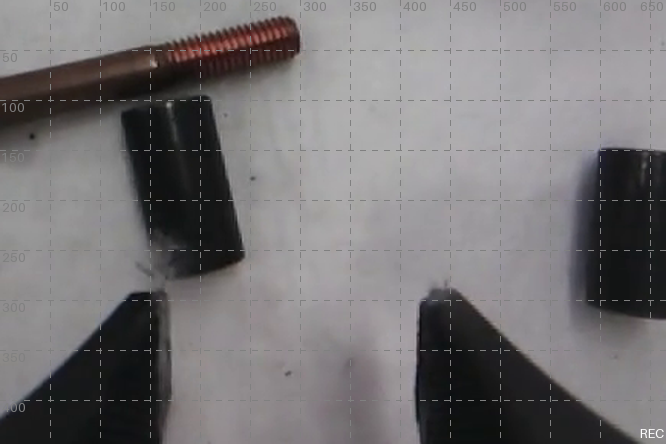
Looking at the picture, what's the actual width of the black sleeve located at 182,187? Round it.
Approximately 2 centimetres.
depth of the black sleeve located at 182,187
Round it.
Approximately 14 centimetres.
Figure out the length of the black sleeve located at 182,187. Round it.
Approximately 3 centimetres.
